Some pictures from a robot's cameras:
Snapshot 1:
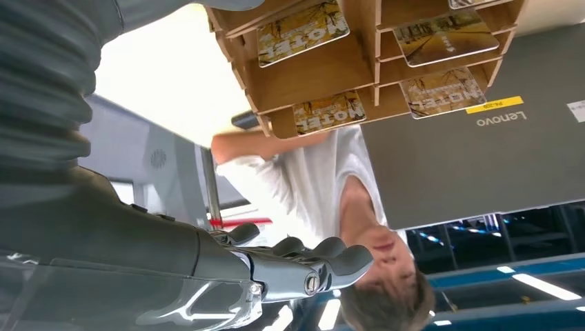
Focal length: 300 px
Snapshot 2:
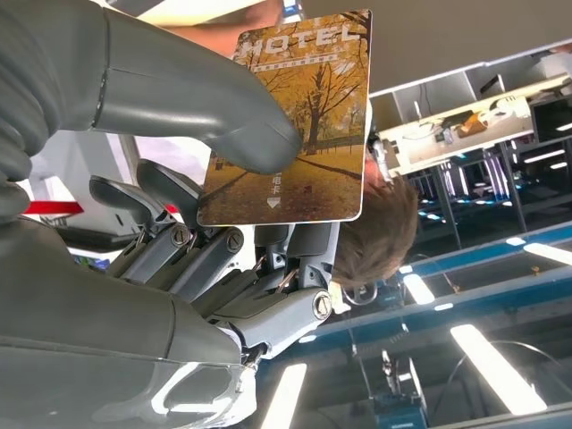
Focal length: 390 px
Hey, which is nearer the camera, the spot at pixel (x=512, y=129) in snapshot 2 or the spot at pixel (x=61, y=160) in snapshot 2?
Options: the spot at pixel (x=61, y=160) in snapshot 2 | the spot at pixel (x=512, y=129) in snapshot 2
the spot at pixel (x=61, y=160) in snapshot 2
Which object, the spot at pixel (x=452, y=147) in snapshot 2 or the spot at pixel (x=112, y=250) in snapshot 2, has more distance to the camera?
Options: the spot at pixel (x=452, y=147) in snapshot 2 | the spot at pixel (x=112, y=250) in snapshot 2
the spot at pixel (x=452, y=147) in snapshot 2
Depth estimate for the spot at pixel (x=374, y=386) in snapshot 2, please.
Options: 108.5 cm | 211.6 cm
211.6 cm
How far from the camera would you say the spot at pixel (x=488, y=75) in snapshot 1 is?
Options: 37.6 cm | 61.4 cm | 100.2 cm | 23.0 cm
23.0 cm
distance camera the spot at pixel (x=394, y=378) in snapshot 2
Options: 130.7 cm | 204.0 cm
204.0 cm
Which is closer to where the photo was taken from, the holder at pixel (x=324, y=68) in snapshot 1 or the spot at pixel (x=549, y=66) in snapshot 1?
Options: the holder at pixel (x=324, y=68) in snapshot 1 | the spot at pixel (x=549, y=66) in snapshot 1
the holder at pixel (x=324, y=68) in snapshot 1
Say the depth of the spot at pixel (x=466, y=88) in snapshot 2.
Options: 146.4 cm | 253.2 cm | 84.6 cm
253.2 cm
